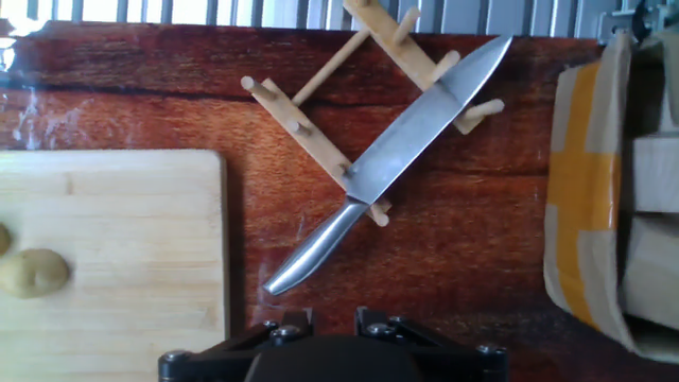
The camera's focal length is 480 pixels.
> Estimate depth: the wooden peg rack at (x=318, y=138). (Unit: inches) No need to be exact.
~16 inches
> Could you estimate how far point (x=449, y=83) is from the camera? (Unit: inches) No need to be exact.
~16 inches
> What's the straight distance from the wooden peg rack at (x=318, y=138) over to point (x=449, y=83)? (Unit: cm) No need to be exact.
~12 centimeters
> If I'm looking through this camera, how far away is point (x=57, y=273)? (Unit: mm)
~412 millimeters
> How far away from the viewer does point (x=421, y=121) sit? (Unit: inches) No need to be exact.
~16 inches
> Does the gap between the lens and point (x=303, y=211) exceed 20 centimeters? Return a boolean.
true
